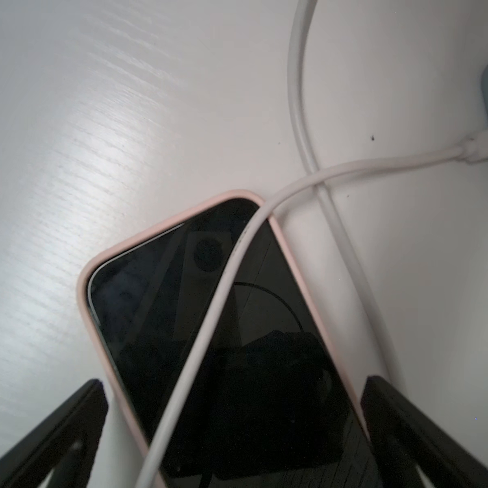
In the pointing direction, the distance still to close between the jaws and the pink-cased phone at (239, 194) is 4.2 cm.
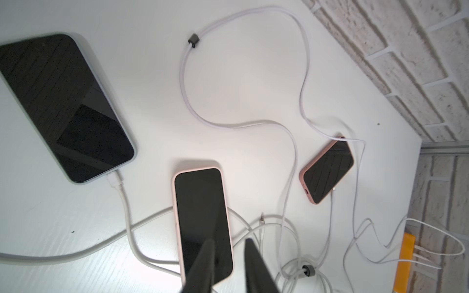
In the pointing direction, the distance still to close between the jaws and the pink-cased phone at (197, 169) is 13.5 cm.
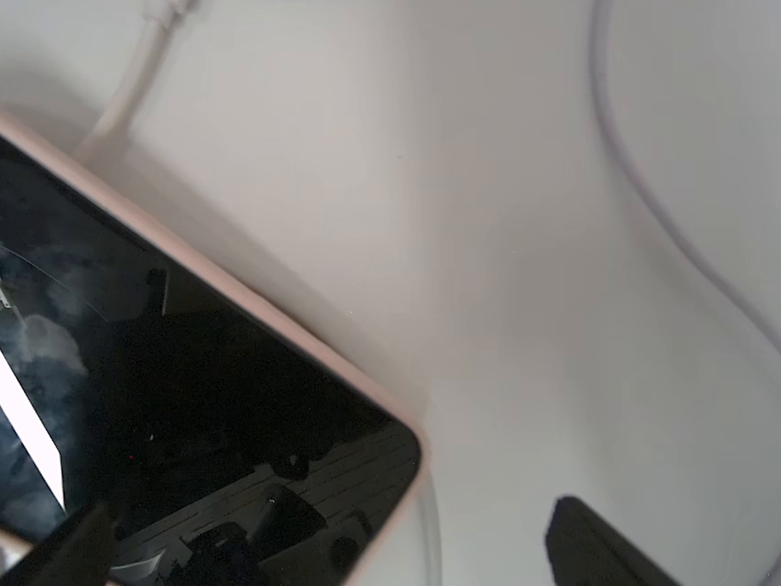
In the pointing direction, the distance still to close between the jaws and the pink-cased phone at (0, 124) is 4.1 cm.
